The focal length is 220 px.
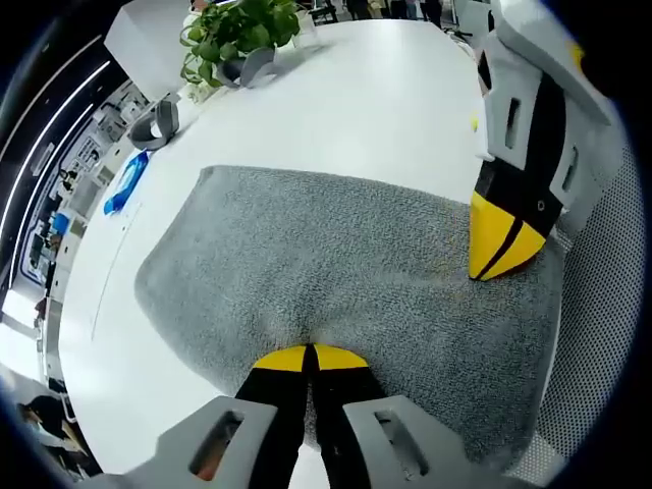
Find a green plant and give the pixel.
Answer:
[236, 29]

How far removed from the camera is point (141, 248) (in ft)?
0.752

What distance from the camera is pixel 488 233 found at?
0.268 ft

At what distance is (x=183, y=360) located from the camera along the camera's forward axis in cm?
13.0

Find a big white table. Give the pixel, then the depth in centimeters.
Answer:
(387, 93), 22.1 centimeters

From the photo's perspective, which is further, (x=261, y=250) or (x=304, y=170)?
(x=304, y=170)

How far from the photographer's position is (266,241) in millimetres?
151

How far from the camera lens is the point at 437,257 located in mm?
113

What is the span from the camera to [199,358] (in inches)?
4.80

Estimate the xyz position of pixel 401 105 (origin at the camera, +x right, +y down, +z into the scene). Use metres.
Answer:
(0.100, -0.171, 0.202)

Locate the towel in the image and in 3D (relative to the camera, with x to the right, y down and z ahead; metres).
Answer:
[336, 265], at (0.011, 0.010, 0.128)

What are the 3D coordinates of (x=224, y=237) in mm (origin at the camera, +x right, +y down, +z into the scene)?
(-76, -8, 165)

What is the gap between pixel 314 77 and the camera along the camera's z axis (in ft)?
0.986

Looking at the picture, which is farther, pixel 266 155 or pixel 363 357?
pixel 266 155

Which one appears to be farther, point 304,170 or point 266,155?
point 266,155

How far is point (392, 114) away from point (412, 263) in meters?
0.179

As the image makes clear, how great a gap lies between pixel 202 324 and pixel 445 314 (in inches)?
6.23

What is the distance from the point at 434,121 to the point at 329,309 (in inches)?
8.52

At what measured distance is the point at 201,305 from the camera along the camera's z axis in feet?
0.463

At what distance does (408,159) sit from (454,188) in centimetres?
4.9
